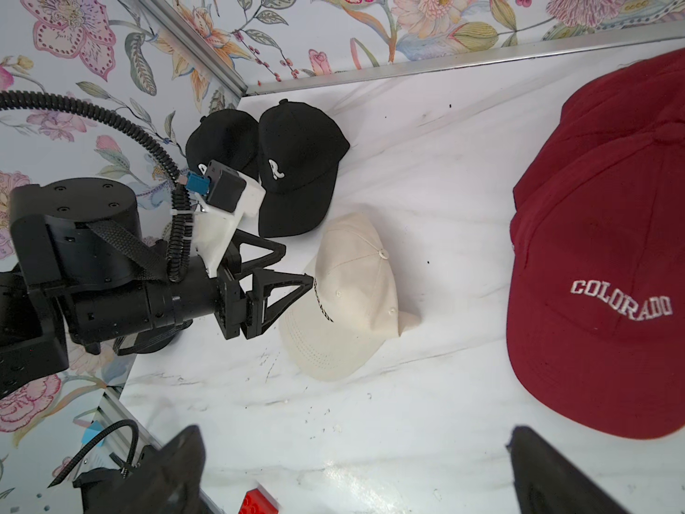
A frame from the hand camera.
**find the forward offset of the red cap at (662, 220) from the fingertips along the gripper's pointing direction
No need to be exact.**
5 inches

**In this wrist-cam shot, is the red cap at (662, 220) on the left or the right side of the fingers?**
Right

